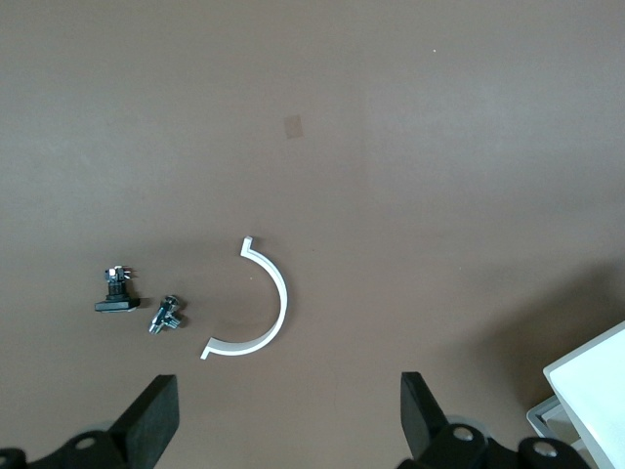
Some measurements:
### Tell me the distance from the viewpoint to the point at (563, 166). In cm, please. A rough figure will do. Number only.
53

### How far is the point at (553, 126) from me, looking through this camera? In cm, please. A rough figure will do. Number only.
53

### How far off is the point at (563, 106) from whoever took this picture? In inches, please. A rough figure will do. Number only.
21

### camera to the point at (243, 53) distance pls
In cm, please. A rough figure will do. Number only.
51

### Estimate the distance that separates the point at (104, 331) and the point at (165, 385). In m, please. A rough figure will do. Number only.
0.52

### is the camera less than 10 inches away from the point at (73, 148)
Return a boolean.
false

